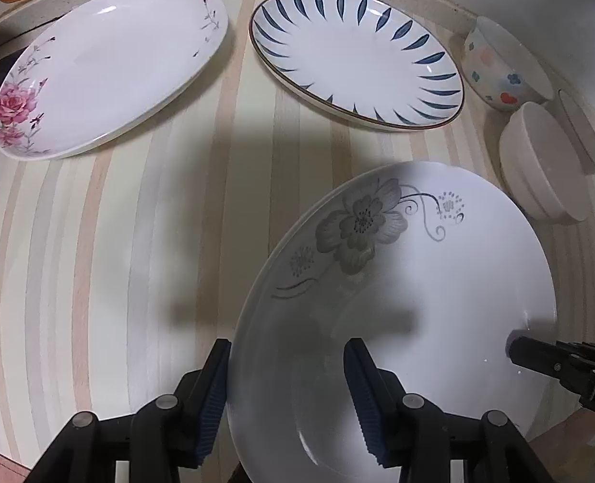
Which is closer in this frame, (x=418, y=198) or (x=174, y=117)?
(x=418, y=198)

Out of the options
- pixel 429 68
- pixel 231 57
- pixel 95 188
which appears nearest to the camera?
pixel 95 188

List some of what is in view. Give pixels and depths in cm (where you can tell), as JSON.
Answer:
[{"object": "cream bowl", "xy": [540, 168]}, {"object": "blue leaf plate", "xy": [358, 58], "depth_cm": 21.5}, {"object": "spotted bowl", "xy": [502, 63]}, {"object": "pink rose plate", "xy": [108, 72], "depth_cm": 17.7}, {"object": "striped table", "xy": [118, 278], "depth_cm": 14.5}]

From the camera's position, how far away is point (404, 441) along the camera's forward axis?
2.33 inches

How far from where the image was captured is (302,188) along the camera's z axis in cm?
17.6

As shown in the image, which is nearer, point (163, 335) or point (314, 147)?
point (163, 335)

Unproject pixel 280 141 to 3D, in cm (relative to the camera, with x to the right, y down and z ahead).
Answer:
(-1.0, -6.5, 18.1)

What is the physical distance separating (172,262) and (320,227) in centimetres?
8.4

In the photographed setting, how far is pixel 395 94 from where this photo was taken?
0.692 feet

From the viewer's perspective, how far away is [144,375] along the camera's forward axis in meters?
0.135

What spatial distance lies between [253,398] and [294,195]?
0.376 feet

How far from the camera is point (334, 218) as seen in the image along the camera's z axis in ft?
0.435

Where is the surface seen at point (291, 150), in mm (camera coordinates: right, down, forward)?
(-3, -58, 181)

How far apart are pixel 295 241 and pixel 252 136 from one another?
0.093m

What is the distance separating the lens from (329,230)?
5.25 inches

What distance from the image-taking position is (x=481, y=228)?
0.149 meters

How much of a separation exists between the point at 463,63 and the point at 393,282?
0.864 ft

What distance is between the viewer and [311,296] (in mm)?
134
